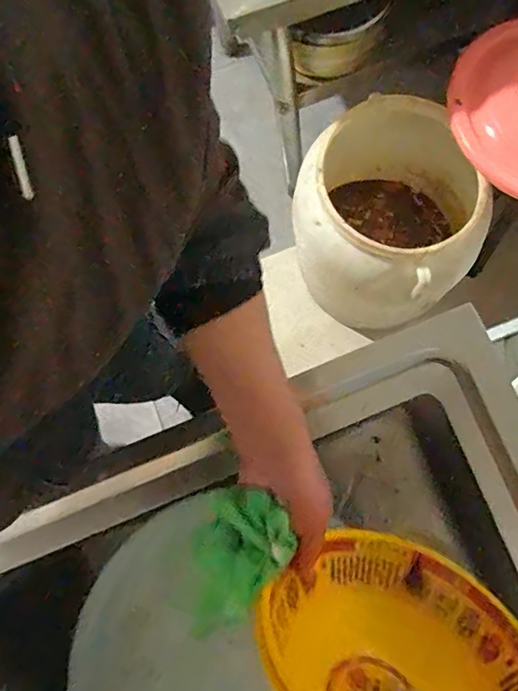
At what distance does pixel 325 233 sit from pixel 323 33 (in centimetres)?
32.3

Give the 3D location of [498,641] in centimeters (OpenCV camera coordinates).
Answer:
(20.9, 25.3, 43.0)

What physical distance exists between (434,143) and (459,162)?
0.220ft

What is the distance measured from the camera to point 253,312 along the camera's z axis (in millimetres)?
410

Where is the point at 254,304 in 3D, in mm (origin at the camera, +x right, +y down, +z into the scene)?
(0, -35, 415)

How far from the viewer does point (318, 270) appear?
41.10 inches

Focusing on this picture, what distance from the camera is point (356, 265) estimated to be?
2.883 feet

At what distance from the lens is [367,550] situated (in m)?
0.498

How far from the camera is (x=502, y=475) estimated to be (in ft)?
1.641

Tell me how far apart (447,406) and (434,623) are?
19.7 cm

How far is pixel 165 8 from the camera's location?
20.1 centimetres

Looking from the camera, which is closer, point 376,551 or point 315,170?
point 376,551

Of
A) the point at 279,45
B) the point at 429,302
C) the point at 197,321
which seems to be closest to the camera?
the point at 197,321

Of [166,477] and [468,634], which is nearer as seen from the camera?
[468,634]

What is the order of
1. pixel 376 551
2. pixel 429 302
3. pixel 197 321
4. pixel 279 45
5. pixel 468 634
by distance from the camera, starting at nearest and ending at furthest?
pixel 197 321, pixel 468 634, pixel 376 551, pixel 279 45, pixel 429 302

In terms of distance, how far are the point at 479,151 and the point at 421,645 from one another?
700 millimetres

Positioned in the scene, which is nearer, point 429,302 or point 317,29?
point 317,29

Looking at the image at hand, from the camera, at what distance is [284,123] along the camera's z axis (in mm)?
1008

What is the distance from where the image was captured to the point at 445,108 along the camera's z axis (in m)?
0.810

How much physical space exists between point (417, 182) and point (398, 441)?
2.328 ft

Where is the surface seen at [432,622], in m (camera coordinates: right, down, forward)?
(0.160, 0.247, 0.456)

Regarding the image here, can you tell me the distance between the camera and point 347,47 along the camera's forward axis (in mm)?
805

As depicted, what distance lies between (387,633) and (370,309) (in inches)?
23.53
